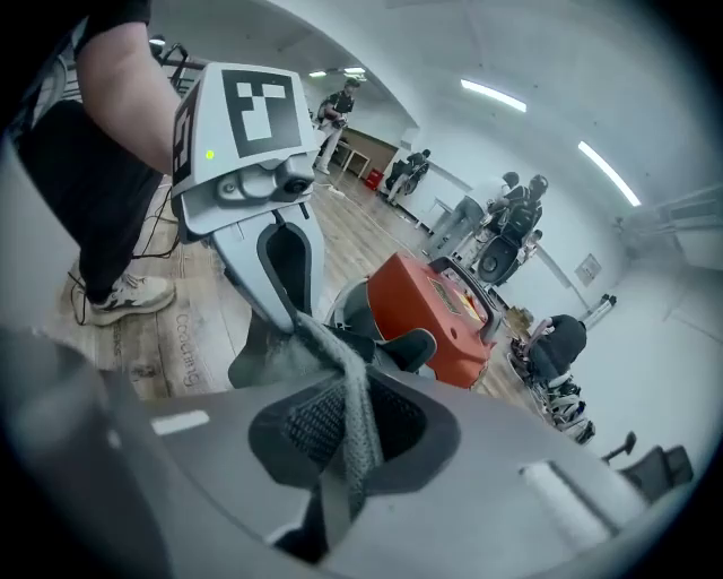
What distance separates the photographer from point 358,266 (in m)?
1.029

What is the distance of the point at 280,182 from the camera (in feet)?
0.393

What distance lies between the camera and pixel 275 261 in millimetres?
169

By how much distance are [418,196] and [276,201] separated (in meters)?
4.845

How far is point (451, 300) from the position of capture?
218 mm

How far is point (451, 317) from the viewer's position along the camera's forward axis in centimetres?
17.2

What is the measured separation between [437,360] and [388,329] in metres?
0.061

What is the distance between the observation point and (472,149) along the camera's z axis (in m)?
2.952

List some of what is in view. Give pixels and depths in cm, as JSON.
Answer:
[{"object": "vacuum", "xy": [435, 311], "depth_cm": 15.9}]

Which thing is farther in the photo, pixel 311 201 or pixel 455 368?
pixel 311 201

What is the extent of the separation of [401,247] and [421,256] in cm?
38.4

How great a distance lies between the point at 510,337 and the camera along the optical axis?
1.866m

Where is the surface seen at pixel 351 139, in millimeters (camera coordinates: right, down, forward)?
(-335, -4681, 4642)

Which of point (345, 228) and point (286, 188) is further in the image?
point (345, 228)

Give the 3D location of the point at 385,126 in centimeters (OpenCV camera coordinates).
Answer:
(69.6, -458.9, 395.3)

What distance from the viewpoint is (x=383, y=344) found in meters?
0.150

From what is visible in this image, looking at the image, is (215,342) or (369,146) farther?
(369,146)

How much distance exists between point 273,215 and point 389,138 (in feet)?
18.680
